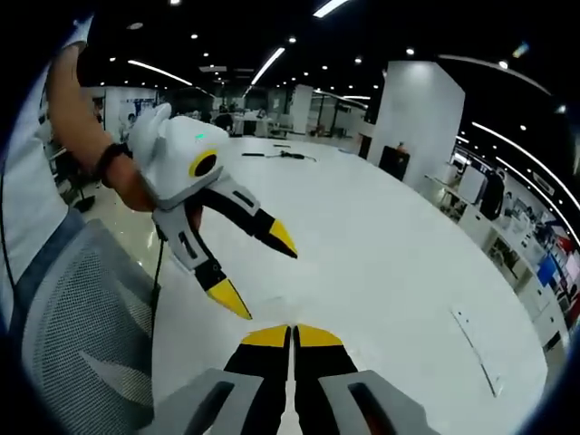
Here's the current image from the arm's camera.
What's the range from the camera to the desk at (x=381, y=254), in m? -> approximately 0.4 m
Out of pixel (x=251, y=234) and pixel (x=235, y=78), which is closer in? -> pixel (x=251, y=234)
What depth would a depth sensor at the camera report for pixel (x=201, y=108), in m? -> approximately 3.7 m
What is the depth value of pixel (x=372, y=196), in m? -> approximately 0.7 m
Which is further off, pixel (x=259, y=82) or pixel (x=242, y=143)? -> pixel (x=259, y=82)
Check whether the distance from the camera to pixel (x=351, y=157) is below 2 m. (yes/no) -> yes
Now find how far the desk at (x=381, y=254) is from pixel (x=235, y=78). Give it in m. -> approximately 5.2 m
